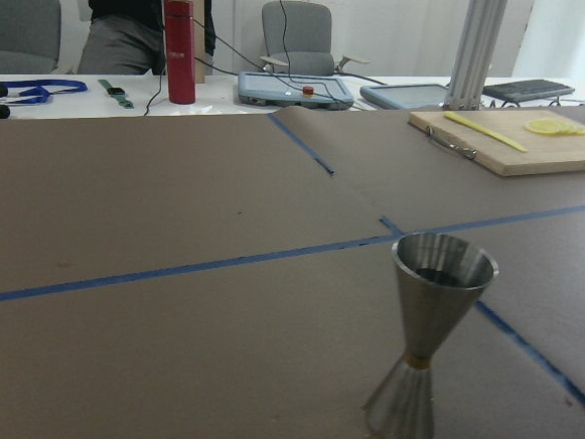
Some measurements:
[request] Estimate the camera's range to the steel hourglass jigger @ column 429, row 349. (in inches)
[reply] Around 9.3 in.
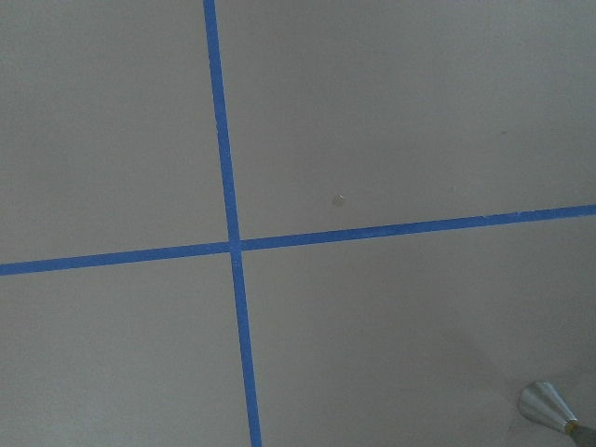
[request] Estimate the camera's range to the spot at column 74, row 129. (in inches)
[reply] Around 15.0 in.
